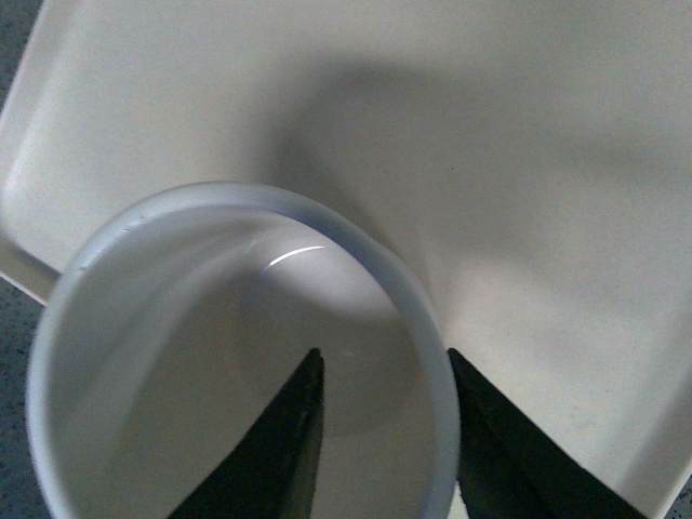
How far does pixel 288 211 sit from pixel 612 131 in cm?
11.8

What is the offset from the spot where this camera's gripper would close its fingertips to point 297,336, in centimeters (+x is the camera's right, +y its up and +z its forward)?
(-2.6, -0.4, 5.9)

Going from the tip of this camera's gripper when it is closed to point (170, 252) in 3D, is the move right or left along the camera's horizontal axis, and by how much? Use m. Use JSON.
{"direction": "left", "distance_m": 0.051}

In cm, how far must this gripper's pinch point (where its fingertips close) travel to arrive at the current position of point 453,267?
6.1

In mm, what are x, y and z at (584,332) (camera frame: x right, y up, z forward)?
(77, -22, 139)

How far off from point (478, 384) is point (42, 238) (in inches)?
7.70

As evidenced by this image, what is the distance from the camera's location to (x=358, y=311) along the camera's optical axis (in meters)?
0.155

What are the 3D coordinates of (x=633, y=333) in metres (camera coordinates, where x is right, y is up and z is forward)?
(0.091, -0.022, 0.135)

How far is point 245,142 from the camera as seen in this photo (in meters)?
0.168

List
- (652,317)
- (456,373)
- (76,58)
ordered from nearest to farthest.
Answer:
1. (456,373)
2. (652,317)
3. (76,58)

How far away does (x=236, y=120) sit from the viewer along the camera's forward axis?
0.169 meters

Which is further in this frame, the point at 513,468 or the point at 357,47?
the point at 357,47

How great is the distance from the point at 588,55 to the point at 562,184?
4.3cm

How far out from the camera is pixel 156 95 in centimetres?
17.8

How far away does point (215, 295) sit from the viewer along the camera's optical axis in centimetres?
14.6

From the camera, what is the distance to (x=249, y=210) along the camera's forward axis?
89 millimetres

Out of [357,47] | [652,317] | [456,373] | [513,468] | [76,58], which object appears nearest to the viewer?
[513,468]

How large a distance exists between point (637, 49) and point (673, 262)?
2.73 inches

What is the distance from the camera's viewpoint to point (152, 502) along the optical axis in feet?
0.339

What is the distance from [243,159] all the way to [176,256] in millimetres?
70

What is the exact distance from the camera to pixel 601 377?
137 mm

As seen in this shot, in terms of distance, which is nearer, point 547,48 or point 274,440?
point 274,440

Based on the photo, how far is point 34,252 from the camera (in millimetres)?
191

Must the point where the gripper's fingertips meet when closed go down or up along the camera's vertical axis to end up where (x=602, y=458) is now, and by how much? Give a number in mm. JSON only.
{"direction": "down", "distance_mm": 40}

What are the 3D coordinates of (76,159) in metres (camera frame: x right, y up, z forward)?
(-0.118, 0.046, 0.186)

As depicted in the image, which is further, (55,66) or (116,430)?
(55,66)
